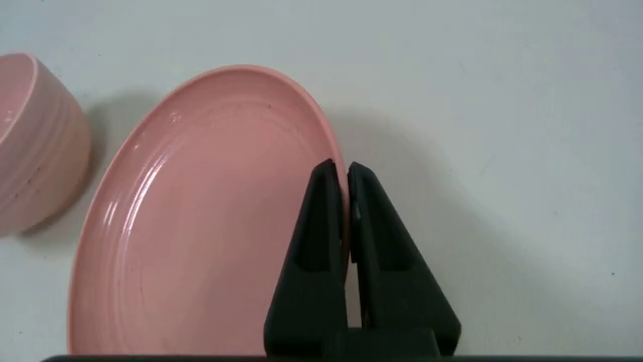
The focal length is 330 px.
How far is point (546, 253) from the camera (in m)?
0.13
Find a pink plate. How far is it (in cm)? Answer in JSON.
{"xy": [191, 220], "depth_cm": 16.5}
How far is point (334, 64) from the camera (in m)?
0.22
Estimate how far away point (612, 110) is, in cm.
14.5
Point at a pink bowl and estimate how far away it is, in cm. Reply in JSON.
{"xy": [43, 125], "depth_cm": 20.7}
